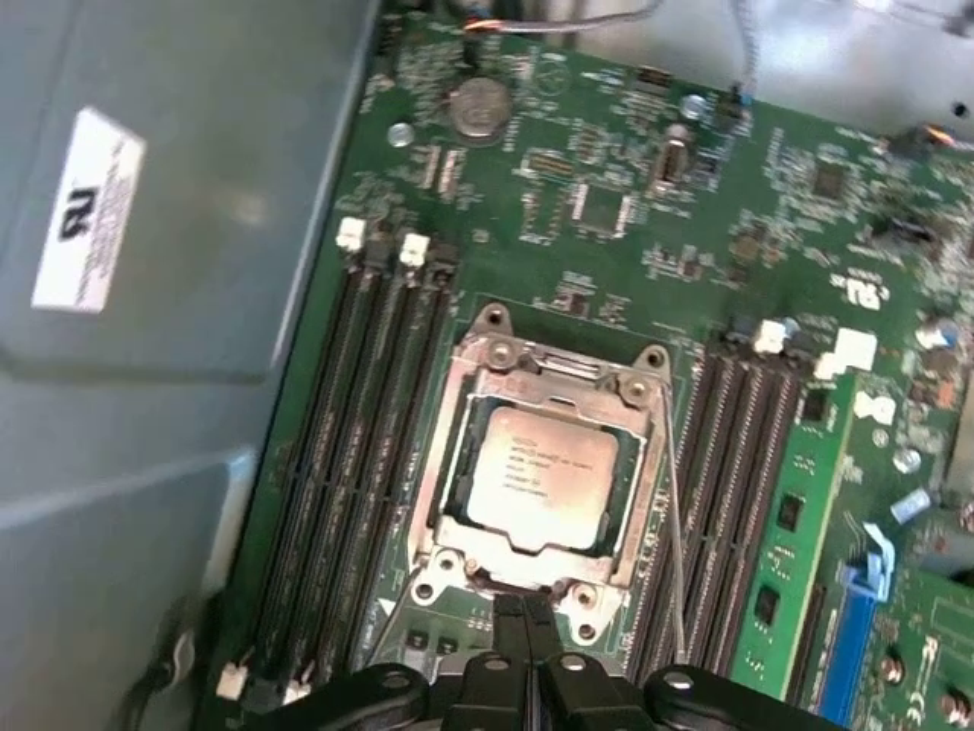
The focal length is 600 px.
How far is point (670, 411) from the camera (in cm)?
19.9
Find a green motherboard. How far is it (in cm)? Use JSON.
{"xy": [569, 212], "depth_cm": 20.3}
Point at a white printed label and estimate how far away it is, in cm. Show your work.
Position in the image: (99, 175)
Edges: (66, 310), (113, 122)
Apparent size = sqrt((113 - 66)^2 + (310 - 122)^2) = 194 px
Real size ≈ 3.1 cm
Depth = focal length * real size / apparent size = 600 * 3.1 / 194 = 9.6 cm
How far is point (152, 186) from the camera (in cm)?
10.8
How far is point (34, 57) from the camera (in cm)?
7.8
